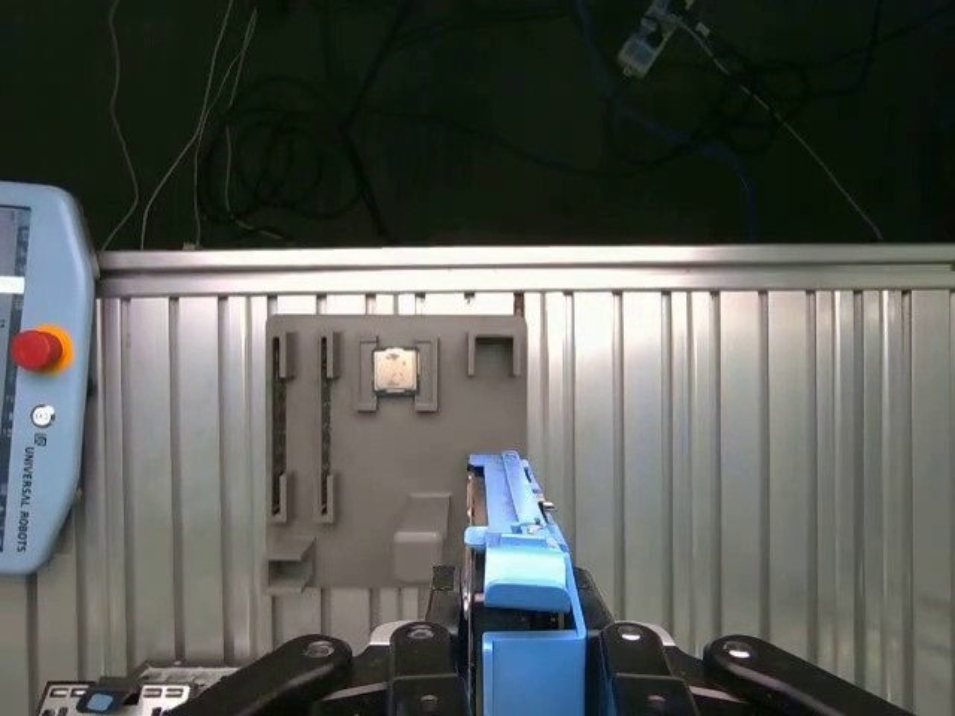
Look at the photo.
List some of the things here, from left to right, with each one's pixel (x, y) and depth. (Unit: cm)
- gray plastic motherboard fixture: [375, 422], 46.6 cm
- silver CPU chip: [396, 369], 45.4 cm

